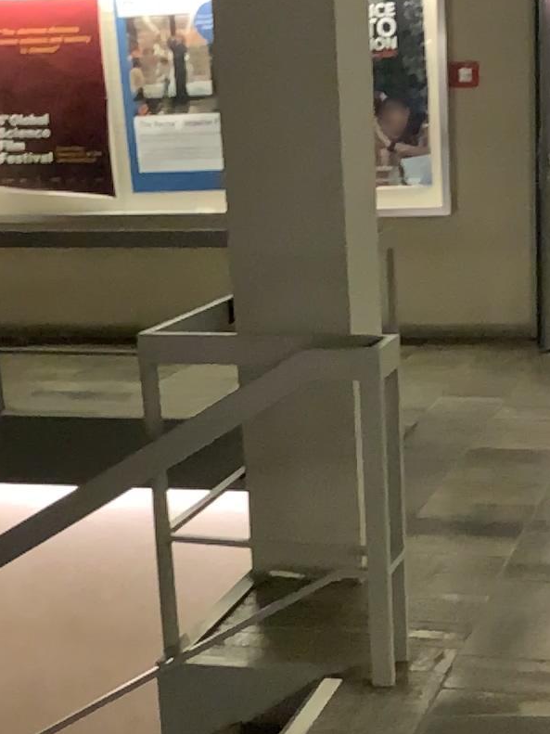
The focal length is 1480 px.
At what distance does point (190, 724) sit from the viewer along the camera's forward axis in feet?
13.1

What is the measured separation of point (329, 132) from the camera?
4430mm

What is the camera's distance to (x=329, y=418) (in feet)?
14.8

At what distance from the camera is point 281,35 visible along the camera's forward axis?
14.4ft

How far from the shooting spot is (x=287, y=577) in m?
4.35
